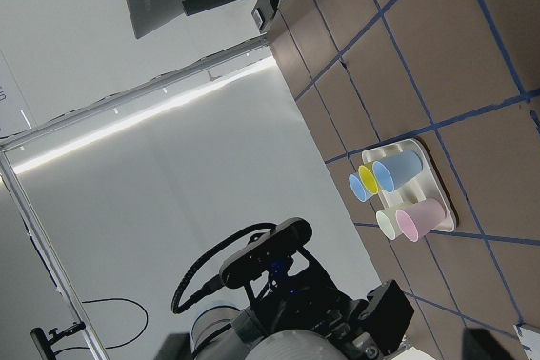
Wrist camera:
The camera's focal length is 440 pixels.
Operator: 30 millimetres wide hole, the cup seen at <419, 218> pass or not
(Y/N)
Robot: N.
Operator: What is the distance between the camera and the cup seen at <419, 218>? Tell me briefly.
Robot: From the lens, the cup seen at <419, 218> is about 925 millimetres away.
